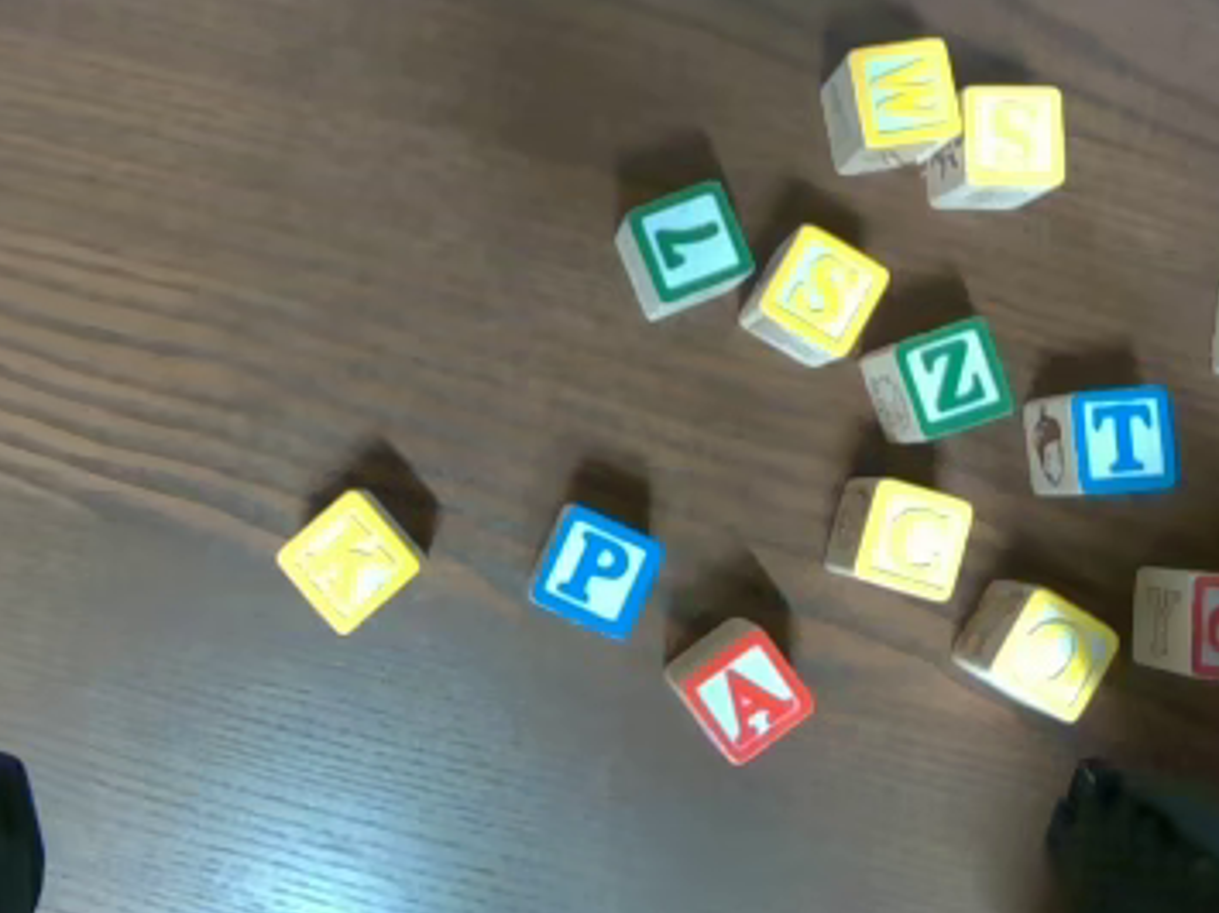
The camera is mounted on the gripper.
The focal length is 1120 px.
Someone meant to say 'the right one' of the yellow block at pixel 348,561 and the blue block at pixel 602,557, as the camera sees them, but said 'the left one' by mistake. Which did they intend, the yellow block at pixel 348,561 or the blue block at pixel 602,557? the blue block
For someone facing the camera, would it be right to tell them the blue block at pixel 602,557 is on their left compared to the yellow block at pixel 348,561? yes
